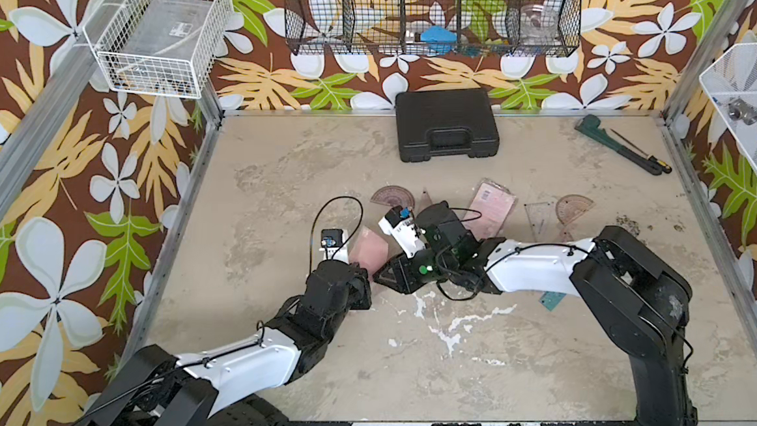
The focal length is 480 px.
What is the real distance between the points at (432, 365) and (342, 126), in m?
0.620
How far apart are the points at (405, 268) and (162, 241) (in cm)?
58.7
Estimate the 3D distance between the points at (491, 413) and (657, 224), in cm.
53.8
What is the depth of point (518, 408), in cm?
80.4
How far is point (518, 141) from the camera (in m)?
1.184
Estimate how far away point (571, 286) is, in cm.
53.9
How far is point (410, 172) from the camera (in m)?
1.113
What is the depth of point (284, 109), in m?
1.270
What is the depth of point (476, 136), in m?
1.098
